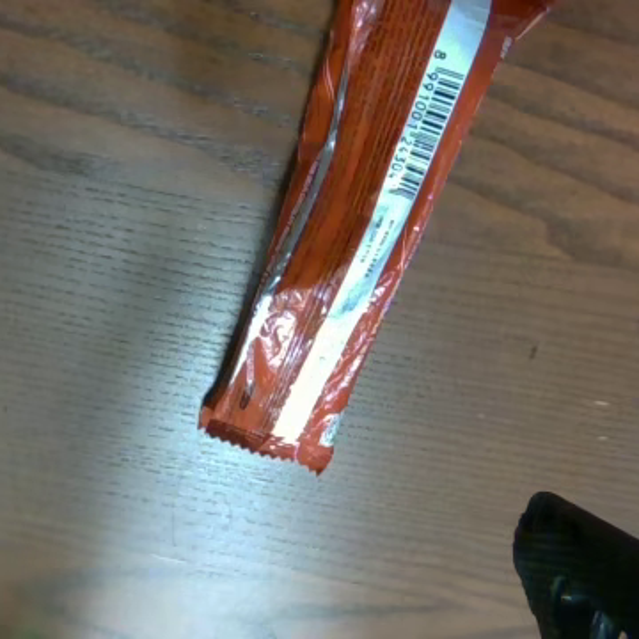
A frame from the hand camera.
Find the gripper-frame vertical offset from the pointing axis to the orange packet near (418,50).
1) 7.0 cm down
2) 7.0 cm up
2) 7.0 cm up
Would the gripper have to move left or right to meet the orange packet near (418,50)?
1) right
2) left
1) right
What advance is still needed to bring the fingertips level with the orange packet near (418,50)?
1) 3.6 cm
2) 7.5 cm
2) 7.5 cm
